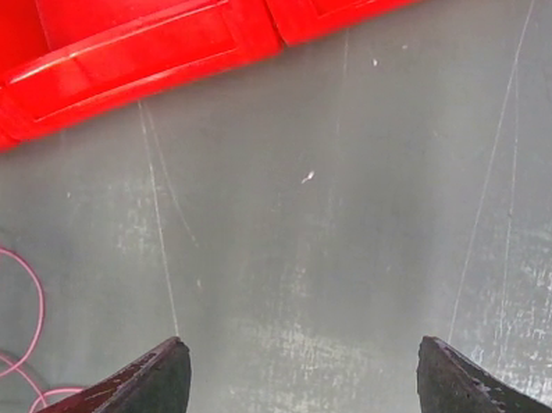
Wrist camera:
**Question:** What's the lateral misalignment of the red tray located at (53, 32) relative to the jaws?
**Answer:** 0.117 m to the left

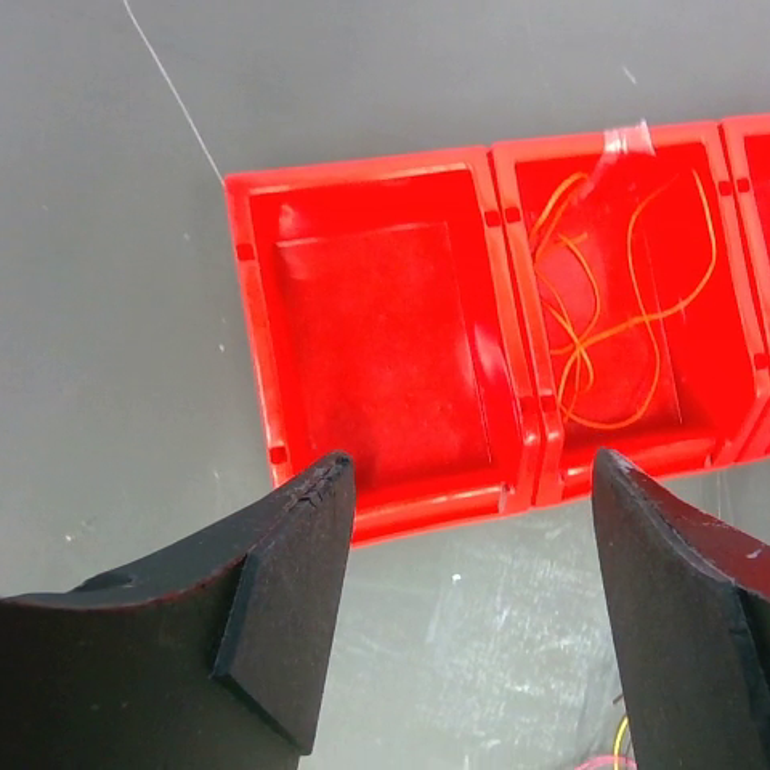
**Question:** What's the lateral misalignment of the red tray located at (382, 321) relative to the jaws?
**Answer:** 0.051 m to the left

